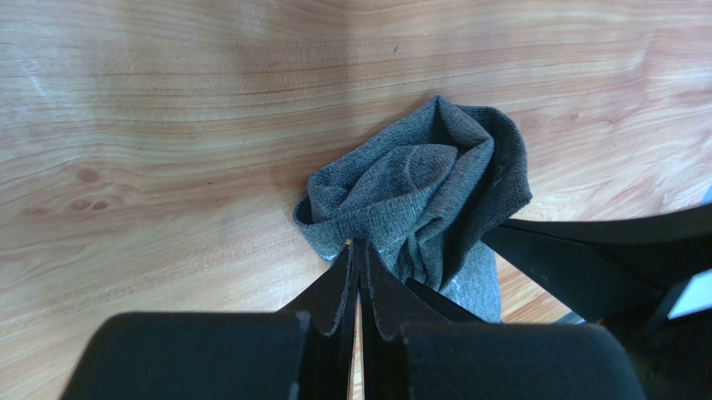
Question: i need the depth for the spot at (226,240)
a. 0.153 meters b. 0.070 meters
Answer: a. 0.153 meters

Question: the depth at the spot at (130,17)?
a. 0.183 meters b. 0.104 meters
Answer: b. 0.104 meters

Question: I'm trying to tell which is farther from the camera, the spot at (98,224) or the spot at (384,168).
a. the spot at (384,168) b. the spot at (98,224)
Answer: a. the spot at (384,168)

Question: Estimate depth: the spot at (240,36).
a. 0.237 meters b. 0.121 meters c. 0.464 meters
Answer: b. 0.121 meters

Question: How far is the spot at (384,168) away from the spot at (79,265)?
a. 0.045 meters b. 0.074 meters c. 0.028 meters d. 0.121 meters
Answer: d. 0.121 meters

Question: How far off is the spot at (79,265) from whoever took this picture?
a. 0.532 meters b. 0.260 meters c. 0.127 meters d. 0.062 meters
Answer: c. 0.127 meters

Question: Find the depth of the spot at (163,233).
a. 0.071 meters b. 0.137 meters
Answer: b. 0.137 meters

